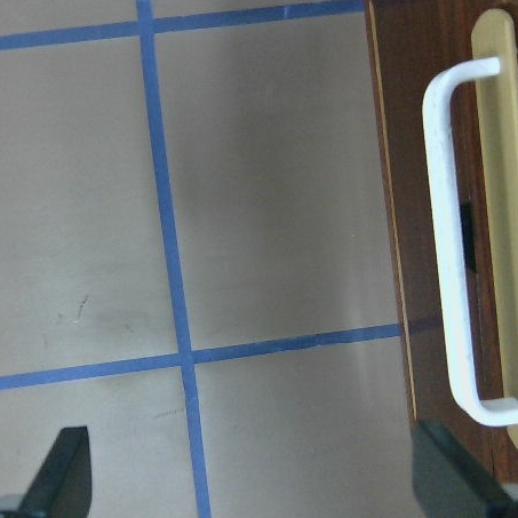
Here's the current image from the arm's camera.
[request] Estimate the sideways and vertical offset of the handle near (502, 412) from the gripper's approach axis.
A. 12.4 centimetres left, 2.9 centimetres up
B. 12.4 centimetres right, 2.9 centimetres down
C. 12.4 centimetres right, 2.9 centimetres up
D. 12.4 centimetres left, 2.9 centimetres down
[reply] B
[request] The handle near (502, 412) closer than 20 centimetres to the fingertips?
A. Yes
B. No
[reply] A
